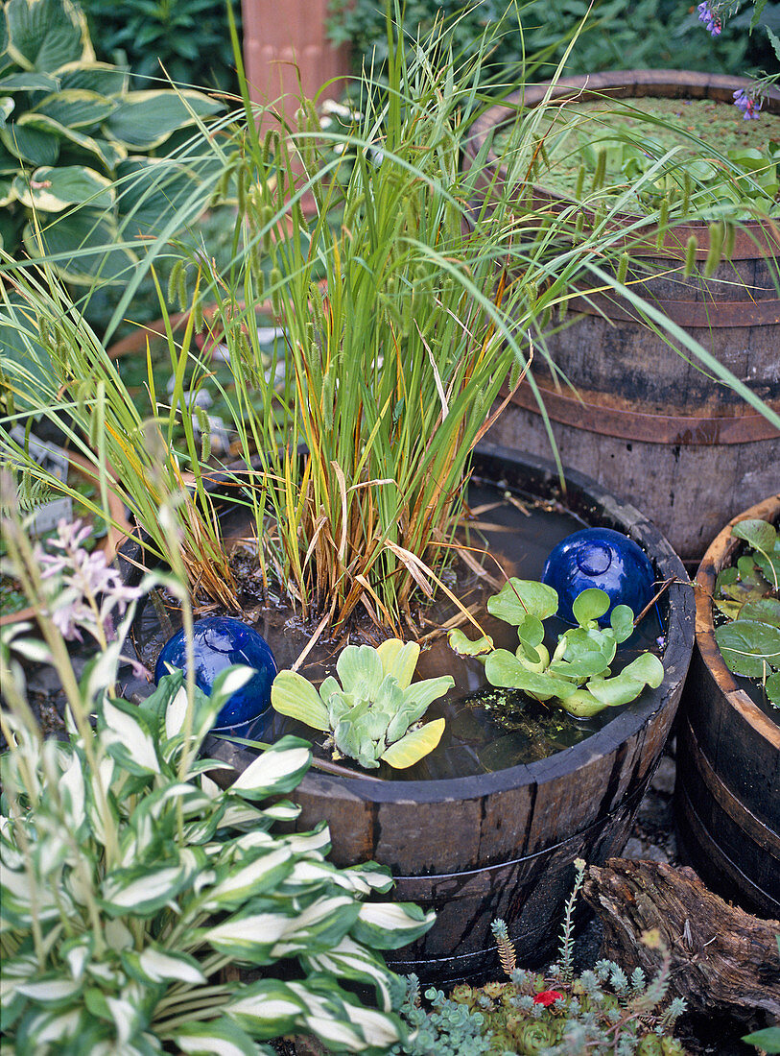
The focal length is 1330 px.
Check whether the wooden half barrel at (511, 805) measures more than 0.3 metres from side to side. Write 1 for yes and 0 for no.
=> 1
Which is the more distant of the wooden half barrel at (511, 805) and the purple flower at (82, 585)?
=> The wooden half barrel.
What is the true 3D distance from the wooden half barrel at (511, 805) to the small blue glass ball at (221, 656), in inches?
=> Approximately 13.4 inches.
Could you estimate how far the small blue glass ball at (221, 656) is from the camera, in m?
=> Approximately 1.397 metres.
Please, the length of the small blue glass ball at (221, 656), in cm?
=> Approximately 12.2 centimetres.
